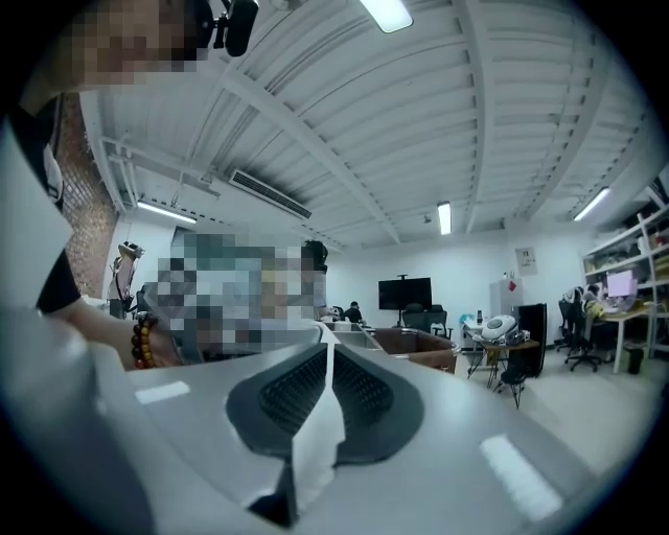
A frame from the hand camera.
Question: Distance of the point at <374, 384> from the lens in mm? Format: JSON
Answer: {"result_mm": 66}

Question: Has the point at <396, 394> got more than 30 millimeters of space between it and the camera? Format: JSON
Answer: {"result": true}

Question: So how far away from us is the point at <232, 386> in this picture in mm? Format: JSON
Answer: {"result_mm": 50}

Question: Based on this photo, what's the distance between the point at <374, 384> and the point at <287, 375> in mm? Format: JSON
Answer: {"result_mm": 44}

